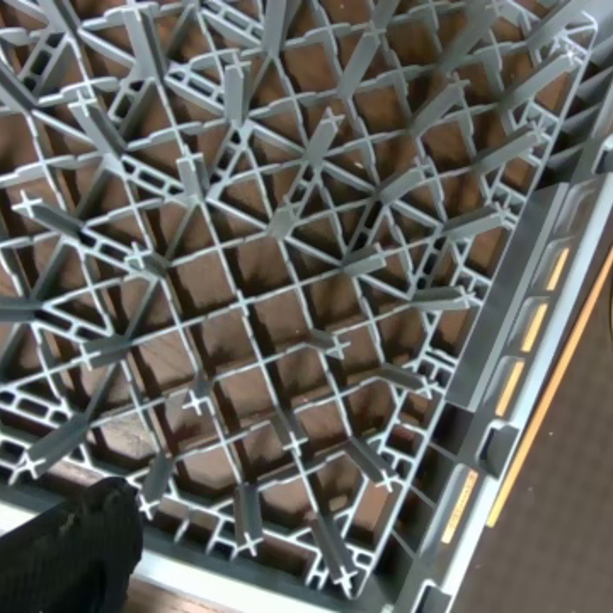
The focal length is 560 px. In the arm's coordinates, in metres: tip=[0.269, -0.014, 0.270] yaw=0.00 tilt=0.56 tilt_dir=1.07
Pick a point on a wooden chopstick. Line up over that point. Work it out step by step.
Wooden chopstick: pixel (607, 266)
Going straight down, the gripper lands at: (257, 370)
Offset right in the image ≈ 0.265 m
Offset up in the image ≈ 0.076 m
Image right, in the arm's axes = (cos(yaw), sin(yaw)) = (cos(0.00), sin(0.00)) = (1.000, 0.000)
Image up, in the arm's axes = (-sin(yaw), cos(yaw)) = (0.000, 1.000)
Move = offset right × image right + offset up × image up = 0.265 × (1.000, 0.000) + 0.076 × (0.000, 1.000) = (0.265, 0.076) m
New position = tip + move = (0.269, -0.014) + (0.265, 0.076) = (0.534, 0.062) m
Distance to move = √(0.265² + 0.076²) = 0.276 m
Lined up to begin with (within 0.02 m)? 0.276 ≥ 0.02, so no
